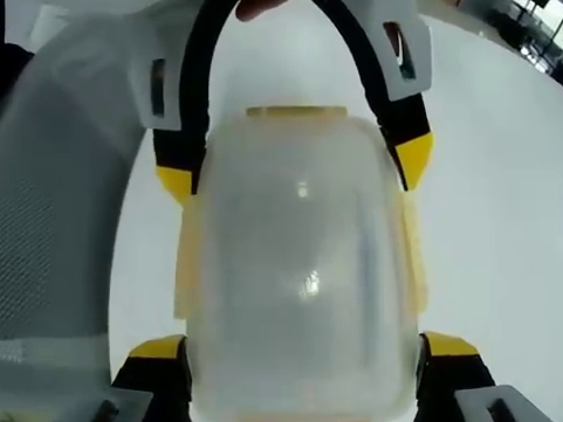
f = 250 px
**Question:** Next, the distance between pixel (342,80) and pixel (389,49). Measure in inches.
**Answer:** 8.4 inches

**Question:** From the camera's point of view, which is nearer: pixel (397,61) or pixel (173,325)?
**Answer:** pixel (397,61)

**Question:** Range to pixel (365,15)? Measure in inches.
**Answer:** 2.4 inches

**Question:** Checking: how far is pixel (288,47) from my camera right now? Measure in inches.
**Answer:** 11.6 inches

